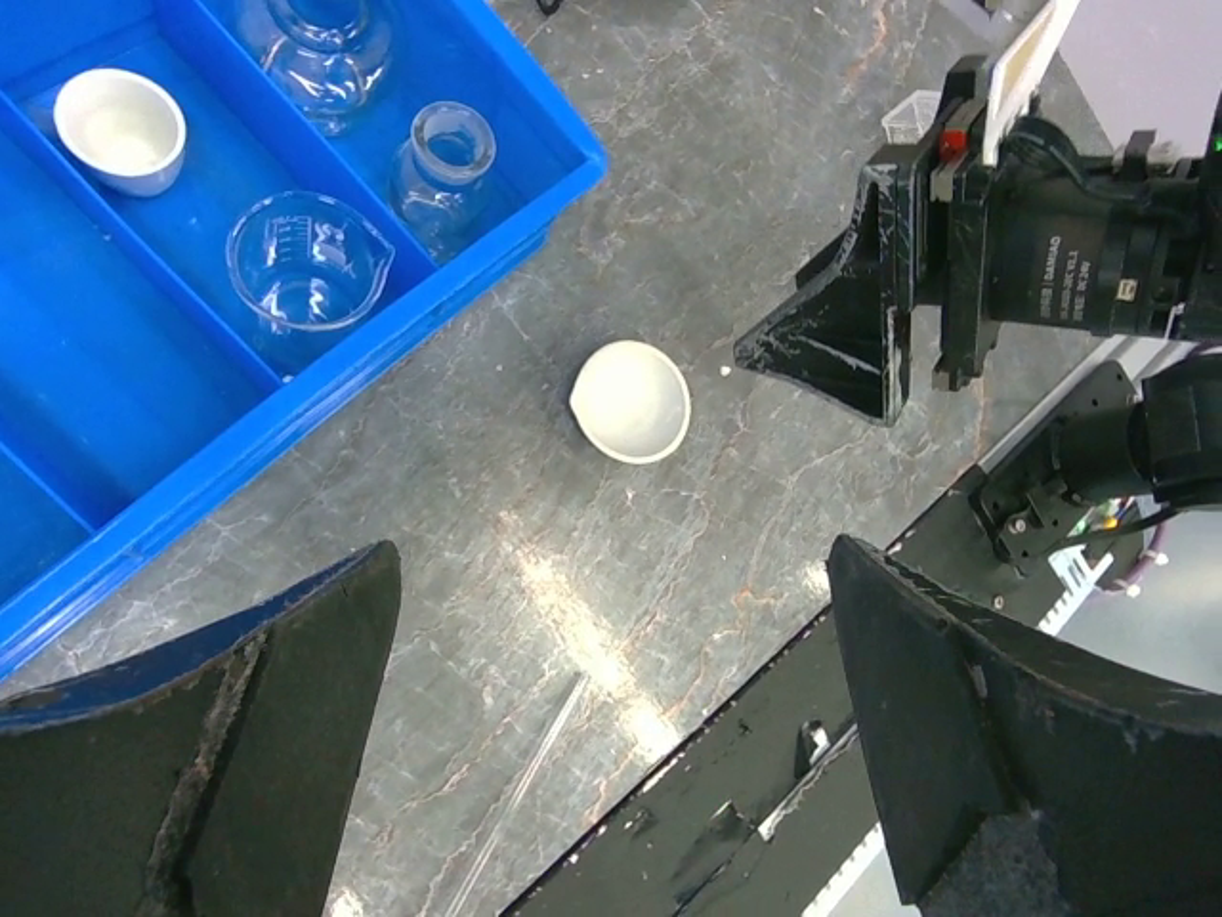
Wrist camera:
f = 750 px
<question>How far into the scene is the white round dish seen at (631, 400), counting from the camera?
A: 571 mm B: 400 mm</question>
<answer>B: 400 mm</answer>
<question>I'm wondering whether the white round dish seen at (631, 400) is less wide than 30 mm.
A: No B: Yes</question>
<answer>A: No</answer>
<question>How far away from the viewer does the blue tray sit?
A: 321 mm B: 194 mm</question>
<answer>A: 321 mm</answer>
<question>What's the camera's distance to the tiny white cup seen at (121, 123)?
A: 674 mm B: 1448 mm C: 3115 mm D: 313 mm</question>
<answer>D: 313 mm</answer>
